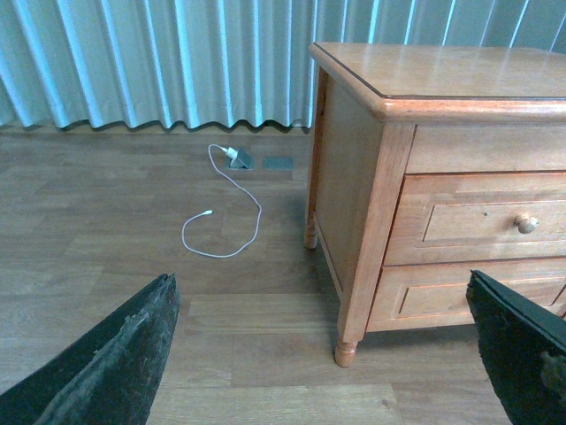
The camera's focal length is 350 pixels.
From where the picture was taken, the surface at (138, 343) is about 7.9 cm away.
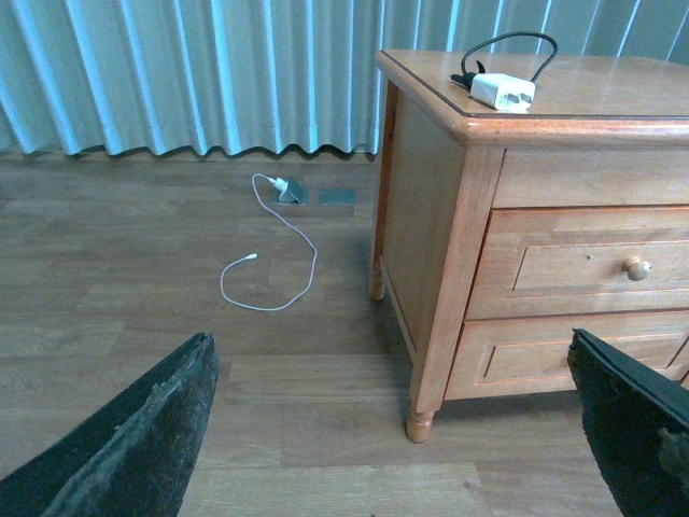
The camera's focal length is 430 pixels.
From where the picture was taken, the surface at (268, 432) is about 69.1 cm away.
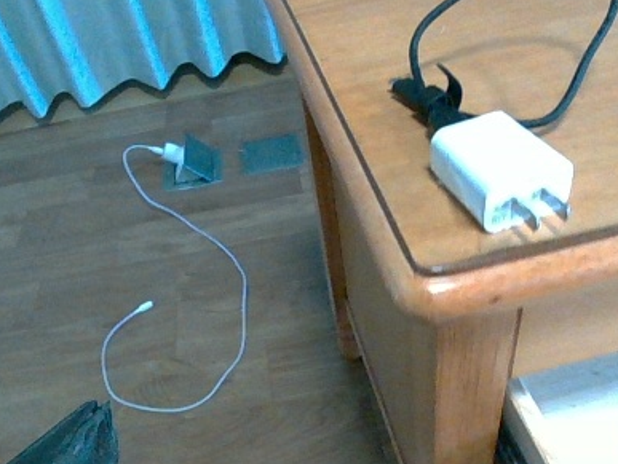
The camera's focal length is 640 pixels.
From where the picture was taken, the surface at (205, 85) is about 160.5 cm away.
